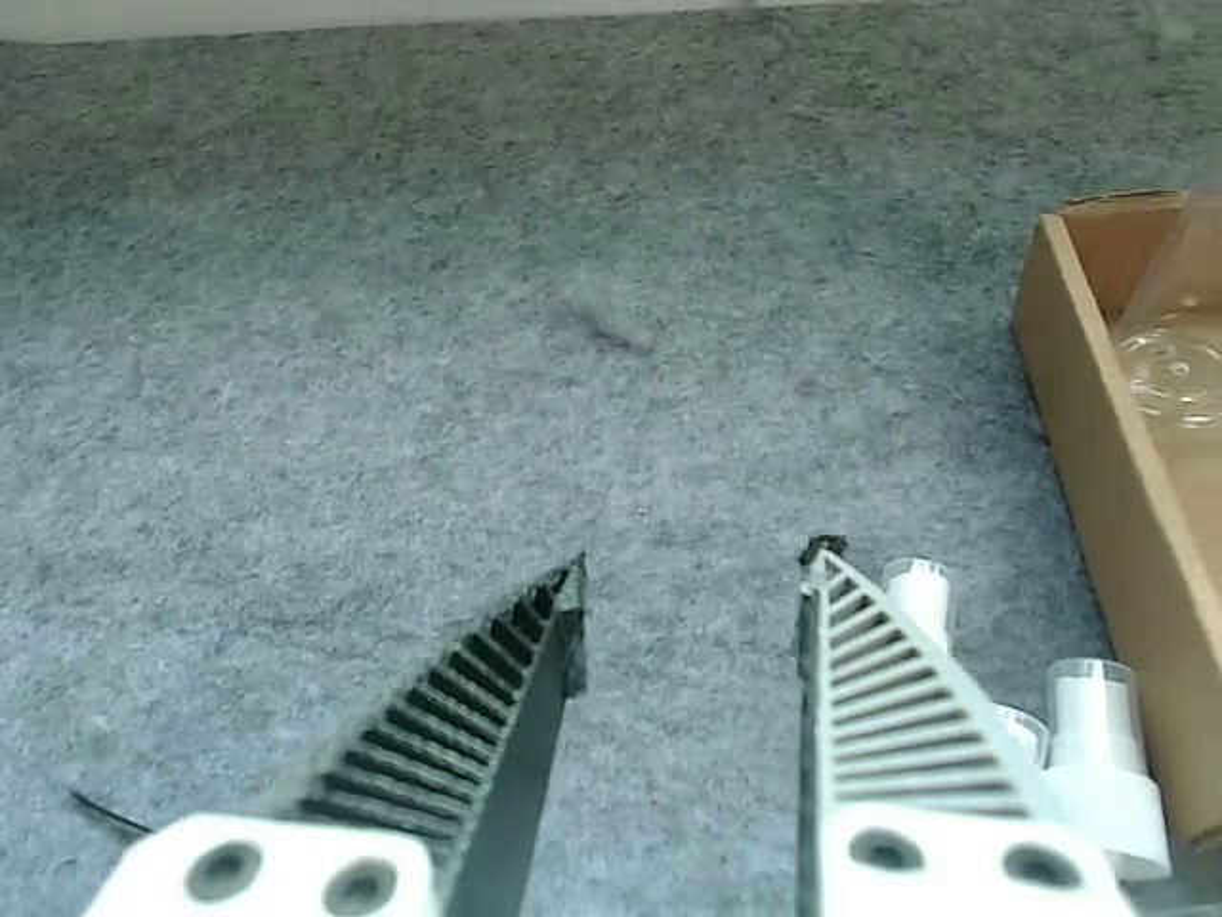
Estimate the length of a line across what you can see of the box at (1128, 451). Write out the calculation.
Real size: about 15.6 cm
Edges: (1088, 202), (1191, 841)
Apparent size = sqrt((1191 - 1088)^2 + (841 - 202)^2) = 647 px
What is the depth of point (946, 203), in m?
0.29
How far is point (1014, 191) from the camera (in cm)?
29.2
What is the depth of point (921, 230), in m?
0.29
